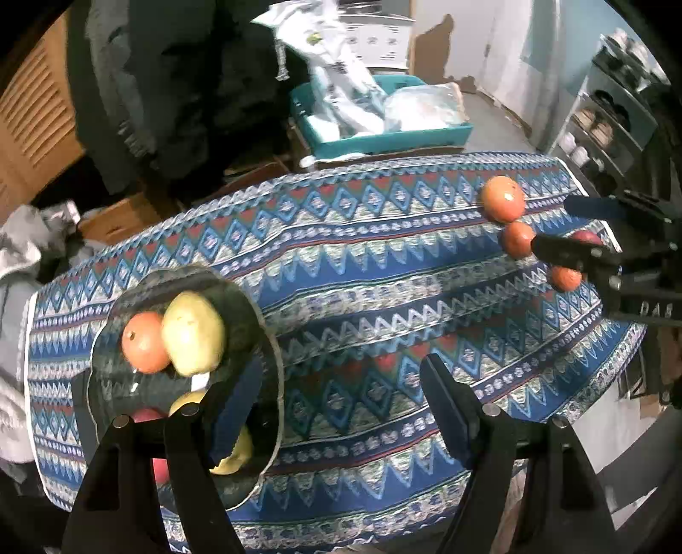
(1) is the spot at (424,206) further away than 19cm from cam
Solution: Yes.
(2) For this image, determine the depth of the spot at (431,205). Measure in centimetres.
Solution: Close to 31.2cm.
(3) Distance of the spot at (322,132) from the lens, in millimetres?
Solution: 456mm.
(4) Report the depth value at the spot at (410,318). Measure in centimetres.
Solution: 24.6cm or so.
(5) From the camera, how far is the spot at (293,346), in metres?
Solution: Its depth is about 0.224m.
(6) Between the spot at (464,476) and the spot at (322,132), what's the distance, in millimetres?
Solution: Approximately 576mm.
